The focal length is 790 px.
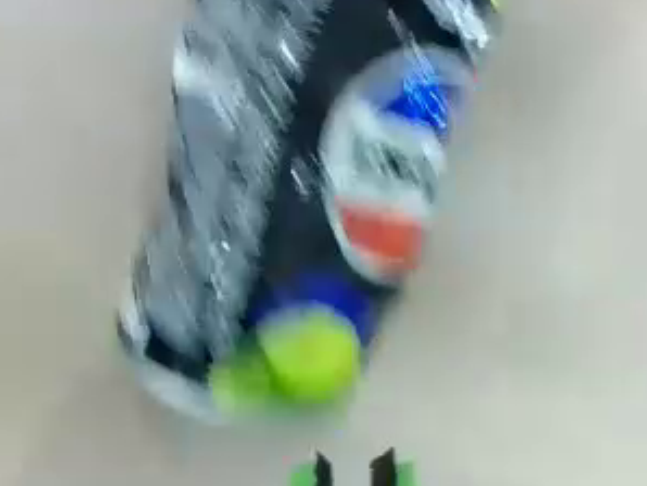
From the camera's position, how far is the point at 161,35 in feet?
0.52

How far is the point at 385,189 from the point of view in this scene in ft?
0.45

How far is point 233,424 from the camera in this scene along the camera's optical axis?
19.5cm

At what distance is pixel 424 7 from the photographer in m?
0.12

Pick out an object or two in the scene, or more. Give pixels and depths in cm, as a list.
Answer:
- dark blue can (322,105): 12.9 cm

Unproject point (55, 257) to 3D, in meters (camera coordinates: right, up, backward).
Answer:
(-0.061, -0.003, -0.173)

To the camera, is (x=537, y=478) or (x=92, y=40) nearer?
(x=92, y=40)

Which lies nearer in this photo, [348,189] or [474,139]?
[348,189]

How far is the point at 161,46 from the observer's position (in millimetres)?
160

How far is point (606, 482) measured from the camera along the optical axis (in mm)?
219

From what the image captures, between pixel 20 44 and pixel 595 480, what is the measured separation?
0.638 ft

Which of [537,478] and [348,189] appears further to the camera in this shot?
[537,478]

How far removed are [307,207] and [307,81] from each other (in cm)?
2.2

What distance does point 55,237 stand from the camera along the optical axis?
0.17m

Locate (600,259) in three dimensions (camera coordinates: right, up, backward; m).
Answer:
(0.070, -0.003, -0.192)

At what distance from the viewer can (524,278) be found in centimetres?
19.1

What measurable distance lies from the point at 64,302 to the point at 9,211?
0.03 meters
